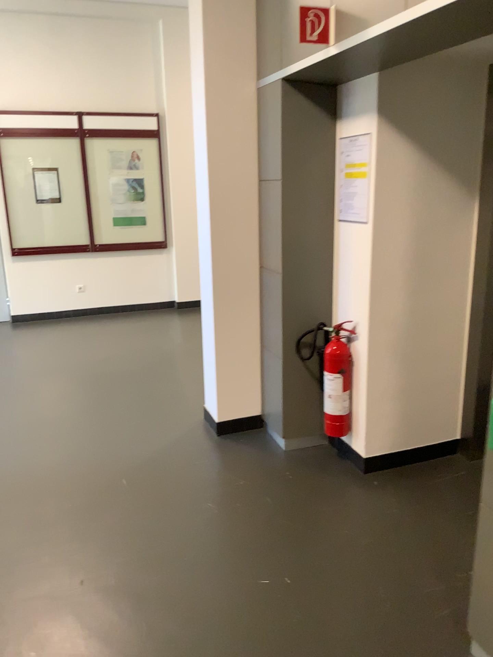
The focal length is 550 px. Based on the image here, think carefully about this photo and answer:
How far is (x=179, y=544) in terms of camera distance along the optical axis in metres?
2.47

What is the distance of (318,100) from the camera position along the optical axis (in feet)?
9.30

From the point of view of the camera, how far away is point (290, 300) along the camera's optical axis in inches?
122

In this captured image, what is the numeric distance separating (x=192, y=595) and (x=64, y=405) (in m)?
2.24

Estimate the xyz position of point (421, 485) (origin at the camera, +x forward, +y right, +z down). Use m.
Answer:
(2.91, 0.94, 0.87)

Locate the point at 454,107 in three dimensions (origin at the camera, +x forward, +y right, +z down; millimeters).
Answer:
(2744, 1049, -1072)

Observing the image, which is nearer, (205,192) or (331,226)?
(331,226)

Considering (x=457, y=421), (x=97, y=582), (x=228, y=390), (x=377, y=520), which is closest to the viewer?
(x=97, y=582)

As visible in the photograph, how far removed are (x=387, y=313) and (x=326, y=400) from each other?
59 cm

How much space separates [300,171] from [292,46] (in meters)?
0.64

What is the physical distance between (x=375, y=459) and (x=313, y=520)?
612 millimetres

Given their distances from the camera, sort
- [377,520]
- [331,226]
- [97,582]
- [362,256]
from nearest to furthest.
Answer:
[97,582] < [377,520] < [362,256] < [331,226]

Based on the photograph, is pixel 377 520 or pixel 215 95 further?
pixel 215 95

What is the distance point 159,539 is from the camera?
8.23 ft

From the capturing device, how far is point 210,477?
9.98 ft

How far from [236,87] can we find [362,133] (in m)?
0.80

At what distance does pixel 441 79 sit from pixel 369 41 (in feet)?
2.61

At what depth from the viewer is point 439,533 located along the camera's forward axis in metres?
2.49

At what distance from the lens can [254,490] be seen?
115 inches

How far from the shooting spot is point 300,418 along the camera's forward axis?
3270mm

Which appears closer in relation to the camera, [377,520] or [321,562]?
[321,562]

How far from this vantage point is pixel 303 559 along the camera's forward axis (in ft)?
7.73

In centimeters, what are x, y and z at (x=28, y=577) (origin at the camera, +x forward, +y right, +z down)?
(227, -90, 106)
